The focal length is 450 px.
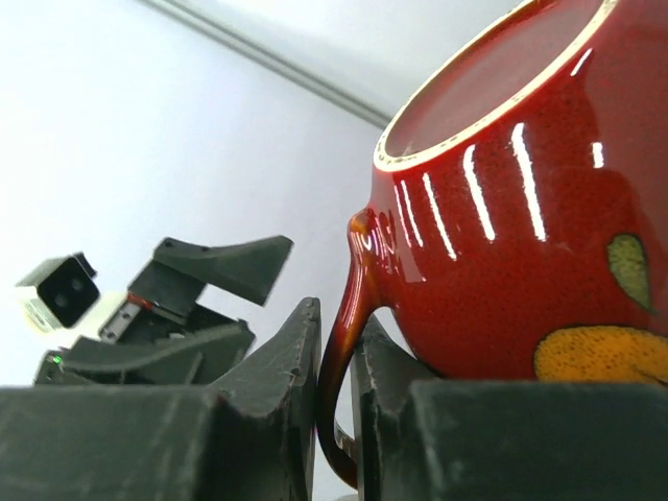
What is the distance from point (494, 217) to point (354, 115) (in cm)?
96.5

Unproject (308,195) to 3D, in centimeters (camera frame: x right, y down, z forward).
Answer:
(-5.2, -11.3, 93.4)

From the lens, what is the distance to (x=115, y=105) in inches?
30.78

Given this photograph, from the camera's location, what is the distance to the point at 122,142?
30.87 inches

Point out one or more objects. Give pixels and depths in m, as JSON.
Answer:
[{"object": "dark red mug", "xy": [586, 209], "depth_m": 0.065}]

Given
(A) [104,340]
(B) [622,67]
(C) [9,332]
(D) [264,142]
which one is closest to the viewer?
(B) [622,67]

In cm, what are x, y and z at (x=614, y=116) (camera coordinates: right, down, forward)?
(4.0, -1.9, 6.3)

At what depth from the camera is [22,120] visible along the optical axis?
2.364 ft

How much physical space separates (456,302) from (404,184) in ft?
0.076

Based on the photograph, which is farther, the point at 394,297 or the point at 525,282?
the point at 394,297

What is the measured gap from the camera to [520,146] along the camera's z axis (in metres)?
0.068

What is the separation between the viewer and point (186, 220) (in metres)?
0.824

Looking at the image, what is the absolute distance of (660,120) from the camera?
0.061 metres

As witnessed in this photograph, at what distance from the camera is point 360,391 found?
7.9 cm

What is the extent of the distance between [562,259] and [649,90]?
0.086 feet

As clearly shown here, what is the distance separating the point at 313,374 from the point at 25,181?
78.7 centimetres

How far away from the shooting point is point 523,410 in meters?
0.032

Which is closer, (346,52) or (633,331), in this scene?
(633,331)
